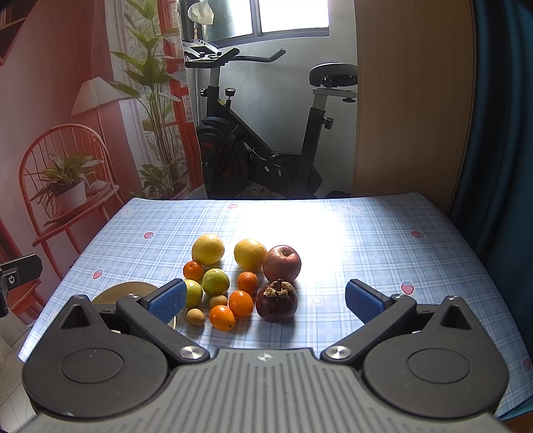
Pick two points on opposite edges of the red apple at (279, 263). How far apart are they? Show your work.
True span ~ 6.2 cm
Edges: (262, 263), (301, 265)
Span in the image = sqrt((301 - 262)**2 + (265 - 263)**2) = 39 px
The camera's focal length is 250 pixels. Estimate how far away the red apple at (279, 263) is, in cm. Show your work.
Depth = focal length * true span / span in the image = 250 * 6.2 / 39 = 39.7 cm
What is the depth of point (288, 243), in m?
0.499
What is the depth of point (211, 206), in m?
0.647
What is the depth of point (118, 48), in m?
0.715
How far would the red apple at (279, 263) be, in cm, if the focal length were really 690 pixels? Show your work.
Depth = focal length * true span / span in the image = 690 * 6.2 / 39 = 109.7 cm
